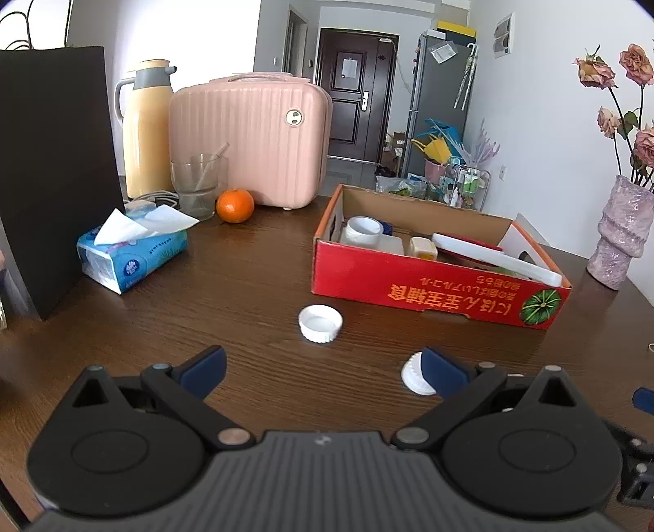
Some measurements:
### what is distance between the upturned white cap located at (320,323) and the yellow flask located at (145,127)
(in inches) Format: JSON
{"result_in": 22.0}

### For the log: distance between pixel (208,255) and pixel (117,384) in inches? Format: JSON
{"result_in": 14.1}

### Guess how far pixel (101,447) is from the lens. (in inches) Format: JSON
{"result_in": 1.8}

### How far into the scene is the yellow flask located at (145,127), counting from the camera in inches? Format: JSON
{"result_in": 20.2}

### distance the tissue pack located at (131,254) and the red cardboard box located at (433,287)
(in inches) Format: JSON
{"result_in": 14.2}

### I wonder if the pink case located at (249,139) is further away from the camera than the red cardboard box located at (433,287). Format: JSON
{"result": true}

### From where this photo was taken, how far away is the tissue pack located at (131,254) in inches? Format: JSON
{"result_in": 12.6}

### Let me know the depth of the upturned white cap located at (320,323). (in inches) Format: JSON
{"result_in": 12.0}

